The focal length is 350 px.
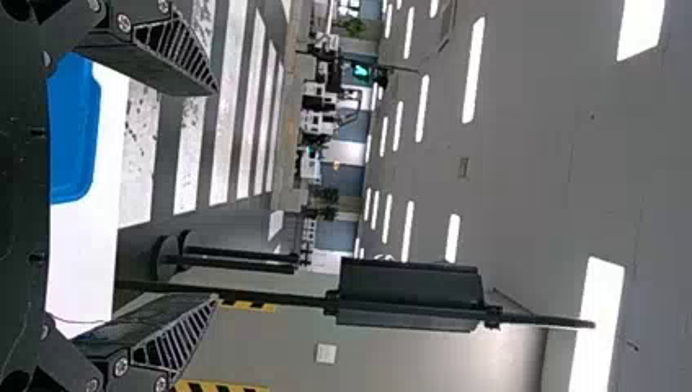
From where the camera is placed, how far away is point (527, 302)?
2.727 meters

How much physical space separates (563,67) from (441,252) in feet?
9.231

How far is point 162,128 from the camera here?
2127 mm

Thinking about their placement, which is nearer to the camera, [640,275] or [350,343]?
[640,275]

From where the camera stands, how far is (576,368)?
2.107 metres

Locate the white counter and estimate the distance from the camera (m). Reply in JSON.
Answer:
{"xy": [87, 276], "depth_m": 0.465}

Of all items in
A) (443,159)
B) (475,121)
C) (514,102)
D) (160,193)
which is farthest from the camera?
(443,159)

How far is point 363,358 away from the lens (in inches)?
91.76

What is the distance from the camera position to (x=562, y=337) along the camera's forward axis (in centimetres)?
226.6

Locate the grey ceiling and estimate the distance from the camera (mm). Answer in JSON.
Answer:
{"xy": [539, 178], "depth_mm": 2756}

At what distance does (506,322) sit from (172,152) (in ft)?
7.109

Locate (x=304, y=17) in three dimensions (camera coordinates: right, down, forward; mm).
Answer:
(-851, -3550, 7050)

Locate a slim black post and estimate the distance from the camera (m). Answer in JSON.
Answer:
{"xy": [270, 299], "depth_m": 1.594}

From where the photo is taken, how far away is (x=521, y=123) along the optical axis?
3110mm

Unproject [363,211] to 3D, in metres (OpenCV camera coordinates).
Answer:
(0.495, 0.531, 10.799)

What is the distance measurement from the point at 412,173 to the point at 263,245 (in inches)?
120.28

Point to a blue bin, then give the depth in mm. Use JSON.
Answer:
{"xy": [72, 136], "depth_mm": 327}

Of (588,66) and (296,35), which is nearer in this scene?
(588,66)

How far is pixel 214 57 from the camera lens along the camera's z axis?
288.4 centimetres

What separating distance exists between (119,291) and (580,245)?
107.63 inches

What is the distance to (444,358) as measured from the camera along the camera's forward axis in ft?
7.739
